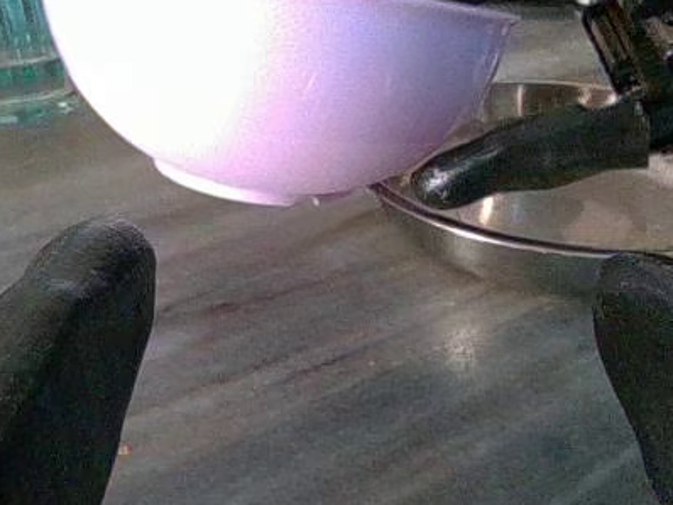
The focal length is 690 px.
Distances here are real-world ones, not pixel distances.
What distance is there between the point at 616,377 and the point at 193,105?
4.88 inches

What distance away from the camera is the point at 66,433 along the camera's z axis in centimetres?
6.9

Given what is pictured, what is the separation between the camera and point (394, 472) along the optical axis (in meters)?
0.15

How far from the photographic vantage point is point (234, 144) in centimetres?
18.4

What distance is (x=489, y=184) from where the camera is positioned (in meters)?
0.20

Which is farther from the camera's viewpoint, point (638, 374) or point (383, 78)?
point (383, 78)

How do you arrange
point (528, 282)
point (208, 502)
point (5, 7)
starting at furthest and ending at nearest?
point (5, 7) > point (528, 282) > point (208, 502)

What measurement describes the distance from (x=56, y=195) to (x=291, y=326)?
0.14 metres

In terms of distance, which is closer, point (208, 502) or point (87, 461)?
point (87, 461)

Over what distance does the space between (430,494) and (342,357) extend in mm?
49

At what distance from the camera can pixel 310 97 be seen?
16.8 cm

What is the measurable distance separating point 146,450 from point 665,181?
0.21m

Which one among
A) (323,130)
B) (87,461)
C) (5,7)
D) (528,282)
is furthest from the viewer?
(5,7)

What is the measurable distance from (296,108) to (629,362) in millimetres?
105

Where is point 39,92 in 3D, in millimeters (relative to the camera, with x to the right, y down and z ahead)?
(-163, -89, 370)

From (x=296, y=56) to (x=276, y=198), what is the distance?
0.201ft

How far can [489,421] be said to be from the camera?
16.8 cm

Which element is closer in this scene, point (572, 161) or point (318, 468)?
point (318, 468)

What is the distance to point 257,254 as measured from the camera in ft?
0.77

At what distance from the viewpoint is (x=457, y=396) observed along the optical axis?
17.5 centimetres

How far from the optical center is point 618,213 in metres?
0.25

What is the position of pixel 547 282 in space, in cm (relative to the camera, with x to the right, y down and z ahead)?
(6.2, 0.9, 20.5)

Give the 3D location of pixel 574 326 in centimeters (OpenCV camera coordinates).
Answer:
(6.7, 2.1, 19.6)
